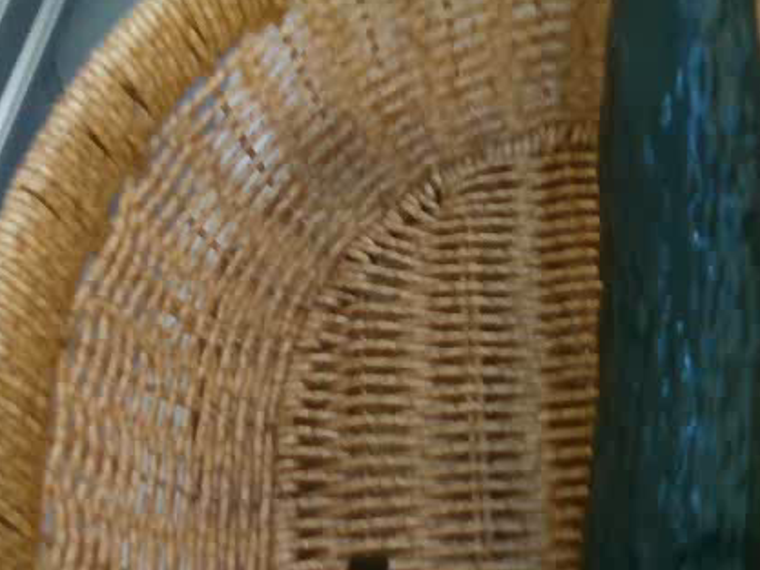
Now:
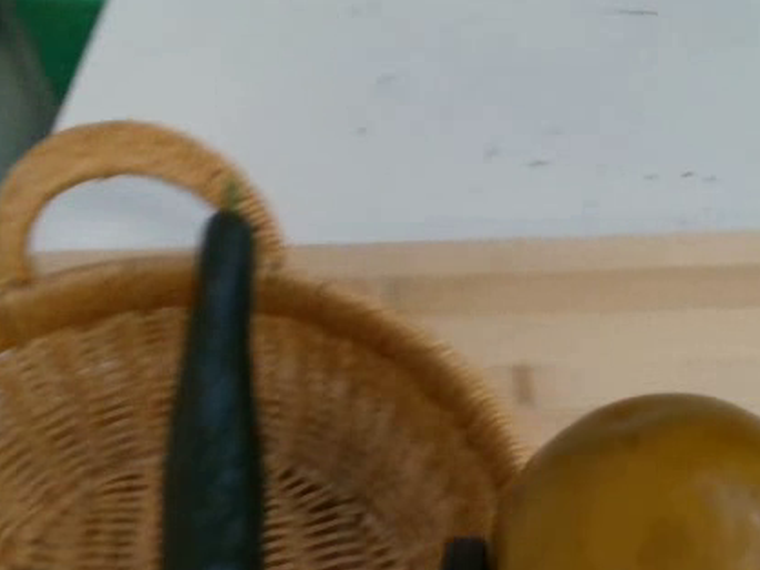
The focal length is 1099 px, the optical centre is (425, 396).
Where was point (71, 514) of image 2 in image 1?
[422, 222]
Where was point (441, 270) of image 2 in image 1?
out of view
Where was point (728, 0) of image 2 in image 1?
out of view
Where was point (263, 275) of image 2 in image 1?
out of view
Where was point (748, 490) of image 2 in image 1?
out of view
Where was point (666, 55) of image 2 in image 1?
out of view
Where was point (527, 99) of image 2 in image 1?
out of view
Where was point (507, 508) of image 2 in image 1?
out of view
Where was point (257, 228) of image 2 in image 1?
out of view
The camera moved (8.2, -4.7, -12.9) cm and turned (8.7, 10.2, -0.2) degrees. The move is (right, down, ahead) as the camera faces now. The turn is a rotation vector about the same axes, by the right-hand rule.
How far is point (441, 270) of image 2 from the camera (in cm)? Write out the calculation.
Same point in image 1: out of view, so can't triangulate
Depth by eye: about 49.9 cm
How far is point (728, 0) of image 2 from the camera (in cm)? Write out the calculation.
Same point in image 1: out of view, so can't triangulate
Depth by eye: about 61.9 cm
